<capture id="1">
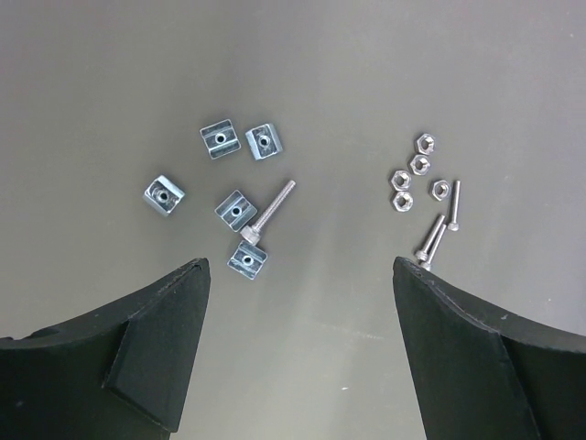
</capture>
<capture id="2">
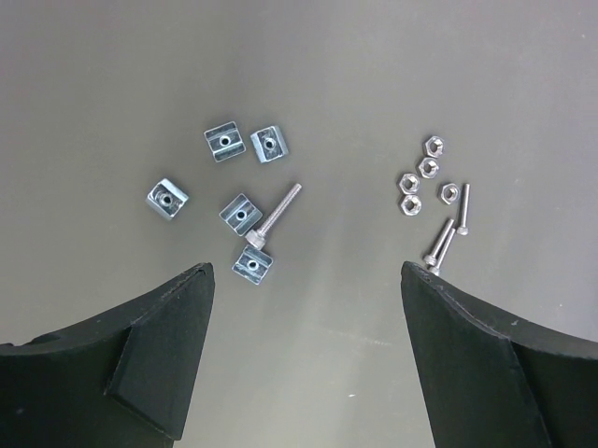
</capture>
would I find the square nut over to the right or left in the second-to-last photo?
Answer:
Left
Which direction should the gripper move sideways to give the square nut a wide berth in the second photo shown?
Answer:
Right
